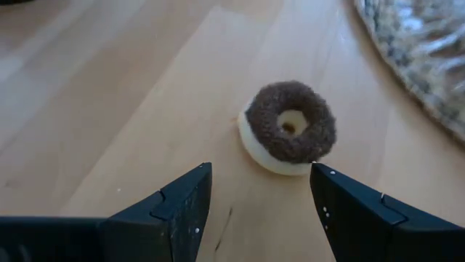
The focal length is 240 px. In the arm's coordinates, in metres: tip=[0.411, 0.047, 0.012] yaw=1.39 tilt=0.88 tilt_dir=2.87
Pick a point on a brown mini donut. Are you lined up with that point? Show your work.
Brown mini donut: at (289, 136)
Going straight down, the gripper lands at: (250, 186)
Error right in the picture: about 0.016 m
Error up in the picture: about 0.018 m
Picture right, in the arm's axes = (cos(yaw), sin(yaw)) = (cos(1.39), sin(1.39)) = (0.180, 0.984)
Picture up, in the arm's axes = (-sin(yaw), cos(yaw)) = (-0.984, 0.180)
Move = error right * picture right + error up * picture up = 0.016 * (0.180, 0.984) + 0.018 * (-0.984, 0.180) = (-0.015, 0.019) m
Goal = tip + move = (0.411, 0.047) + (-0.015, 0.019) = (0.396, 0.066) m
Distance to move = sqrt((-0.015)^2 + 0.019^2) = 0.024 m
Lined up (within 0.02 m)? 0.024 >= 0.02, so no
